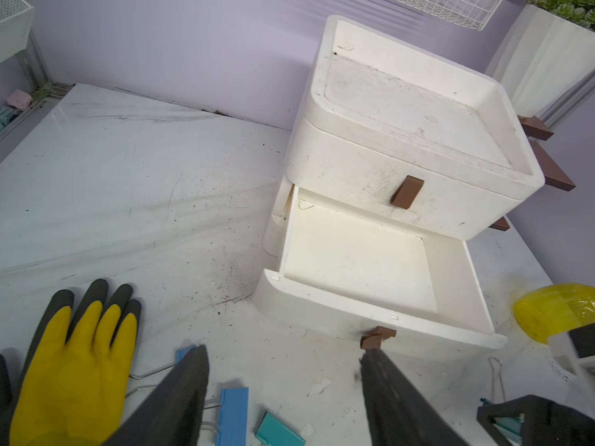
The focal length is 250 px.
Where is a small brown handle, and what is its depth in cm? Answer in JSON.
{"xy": [412, 184], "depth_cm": 27.3}
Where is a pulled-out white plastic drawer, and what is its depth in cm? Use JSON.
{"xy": [367, 271], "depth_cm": 34.8}
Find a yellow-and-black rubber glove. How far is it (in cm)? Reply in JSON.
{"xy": [65, 407], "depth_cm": 23.9}
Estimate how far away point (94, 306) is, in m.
0.288
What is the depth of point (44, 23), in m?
0.486
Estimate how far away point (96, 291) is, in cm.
30.4
